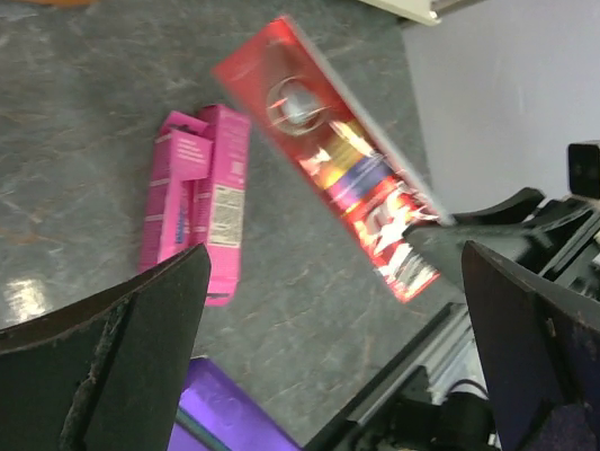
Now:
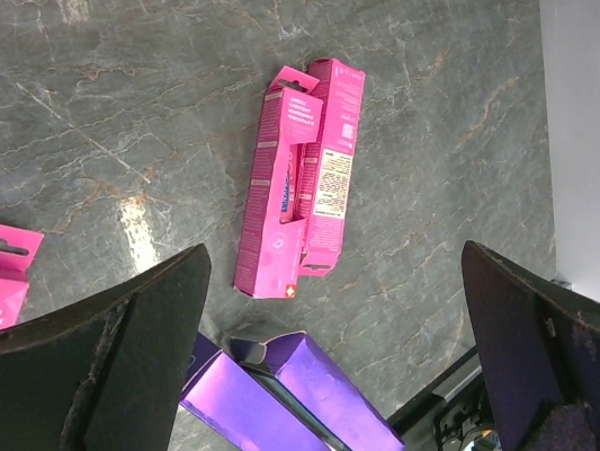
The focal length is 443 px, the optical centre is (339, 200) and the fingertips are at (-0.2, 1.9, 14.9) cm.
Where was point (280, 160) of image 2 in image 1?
[173, 195]
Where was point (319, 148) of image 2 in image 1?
[210, 184]
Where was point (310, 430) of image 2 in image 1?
out of view
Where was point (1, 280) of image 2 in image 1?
out of view
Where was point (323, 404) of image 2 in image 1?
[230, 429]
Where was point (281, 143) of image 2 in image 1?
[173, 180]
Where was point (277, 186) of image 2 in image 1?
[170, 219]
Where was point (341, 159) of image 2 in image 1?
[233, 193]
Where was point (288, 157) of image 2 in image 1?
[181, 192]
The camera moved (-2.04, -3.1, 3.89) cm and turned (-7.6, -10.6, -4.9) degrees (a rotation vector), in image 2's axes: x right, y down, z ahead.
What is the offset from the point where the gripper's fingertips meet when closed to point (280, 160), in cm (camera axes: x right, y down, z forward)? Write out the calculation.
Same point in image 1: (173, 195)
Lens distortion: small
With the camera's turn undone = (173, 195) rotated by (7.6, 10.6, 4.9) degrees = (263, 127)
Shift in y = 127 - 160 = -33 px
Pixels from centre = 127 - 200 = -73 px
Depth = (focal length · move down - pixels from centre · move ahead) / shift = (443 · (-3.1) - (-73) · 3.89) / (-33) = (-1373.3 - (-283.97)) / (-33) = -1089.33 / (-33) = 33.0 cm
Right of the camera = (x - centre x) · depth / focal length = (280 - 339) · 33.0 / 443 = -4.4 cm
Down from the camera = (y - centre y) · depth / focal length = (160 - 200) · 33.0 / 443 = -3.0 cm
From the fingertips = (right, down, depth) - fingertips = (-4.4, -3.0, 33.0) - (-0.2, 1.9, 14.9) = (-4.2, -4.9, 18.1) cm
Between the fingers? no
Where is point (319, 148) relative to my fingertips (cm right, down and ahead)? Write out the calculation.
Same point in image 1: (210, 184)
Lens distortion: small
With the camera's turn undone = (210, 184) rotated by (7.6, 10.6, 4.9) degrees = (298, 119)
Shift in y = 119 - 148 = -29 px
Pixels from centre = 119 - 200 = -81 px
Depth = (focal length · move down - pixels from centre · move ahead) / shift = (443 · (-3.1) - (-81) · 3.89) / (-29) = (-1373.3 - (-315.09)) / (-29) = -1058.21 / (-29) = 36.5 cm
Right of the camera = (x - centre x) · depth / focal length = (319 - 339) · 36.5 / 443 = -1.6 cm
Down from the camera = (y - centre y) · depth / focal length = (148 - 200) · 36.5 / 443 = -4.3 cm
From the fingertips = (right, down, depth) - fingertips = (-1.6, -4.3, 36.5) - (-0.2, 1.9, 14.9) = (-1.4, -6.2, 21.6) cm
Between the fingers? no
